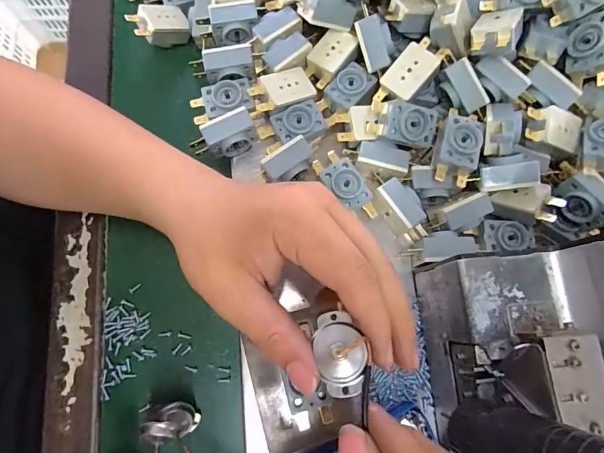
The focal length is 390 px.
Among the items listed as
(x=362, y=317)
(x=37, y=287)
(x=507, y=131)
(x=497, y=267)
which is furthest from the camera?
(x=37, y=287)

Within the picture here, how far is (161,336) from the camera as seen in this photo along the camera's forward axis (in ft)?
0.942

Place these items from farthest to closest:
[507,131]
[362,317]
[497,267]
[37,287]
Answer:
[37,287] > [507,131] > [497,267] > [362,317]

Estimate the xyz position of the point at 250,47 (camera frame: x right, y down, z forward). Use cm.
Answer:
(-3.9, -13.5, 29.1)

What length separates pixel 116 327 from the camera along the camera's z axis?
287 millimetres

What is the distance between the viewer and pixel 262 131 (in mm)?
295

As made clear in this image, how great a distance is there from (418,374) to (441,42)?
0.239 meters

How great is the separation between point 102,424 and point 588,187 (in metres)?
0.369

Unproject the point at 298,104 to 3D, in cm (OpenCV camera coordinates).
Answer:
(-0.3, -9.0, 28.8)

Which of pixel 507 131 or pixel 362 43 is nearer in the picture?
pixel 507 131

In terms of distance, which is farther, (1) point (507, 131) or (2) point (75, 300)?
(2) point (75, 300)

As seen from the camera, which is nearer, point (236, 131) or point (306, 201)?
point (306, 201)

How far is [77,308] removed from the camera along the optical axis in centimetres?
28.7

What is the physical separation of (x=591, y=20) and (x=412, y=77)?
0.121 m

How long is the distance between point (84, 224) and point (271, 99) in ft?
0.571

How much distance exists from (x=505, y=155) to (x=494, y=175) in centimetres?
1.4

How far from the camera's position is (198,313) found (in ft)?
0.957

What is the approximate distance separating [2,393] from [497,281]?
31.6cm

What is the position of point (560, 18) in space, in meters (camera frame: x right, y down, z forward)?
(0.176, -0.142, 0.264)

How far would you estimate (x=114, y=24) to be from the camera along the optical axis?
1.167ft

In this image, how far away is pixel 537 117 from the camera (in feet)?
0.883

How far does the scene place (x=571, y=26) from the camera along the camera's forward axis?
26.6 centimetres

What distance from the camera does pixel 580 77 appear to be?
0.275 m
